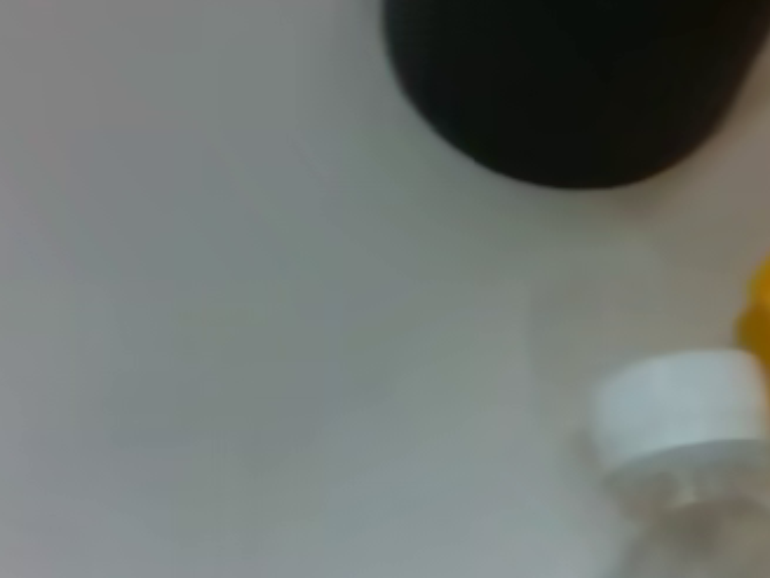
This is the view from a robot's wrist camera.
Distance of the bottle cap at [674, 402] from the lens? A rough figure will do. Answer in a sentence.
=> The depth of the bottle cap at [674, 402] is 10 in.
